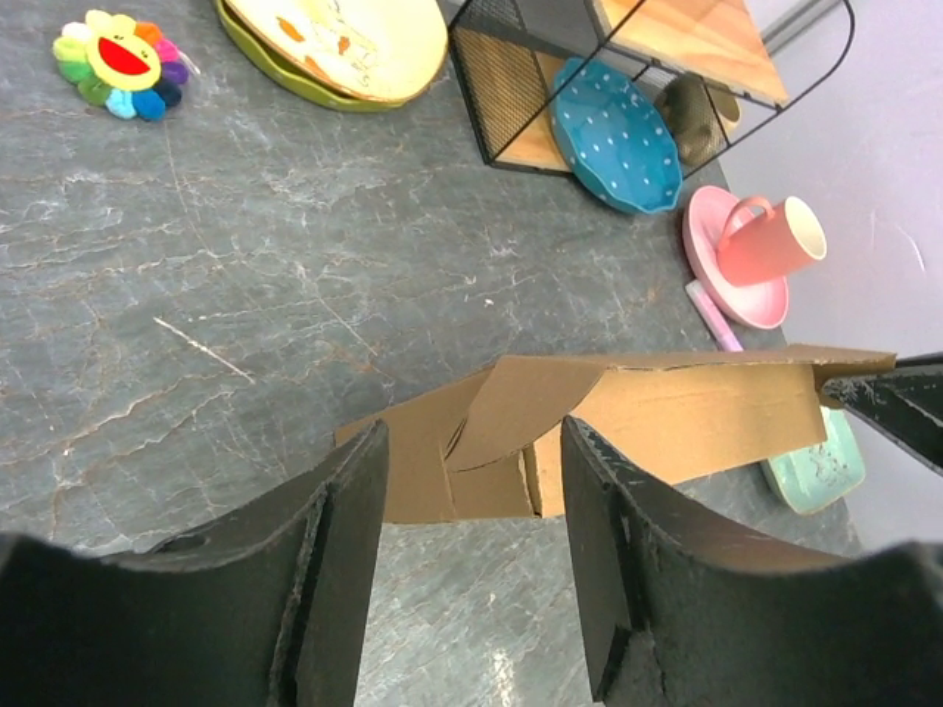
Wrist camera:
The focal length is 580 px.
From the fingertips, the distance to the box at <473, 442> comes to 6.1 cm.
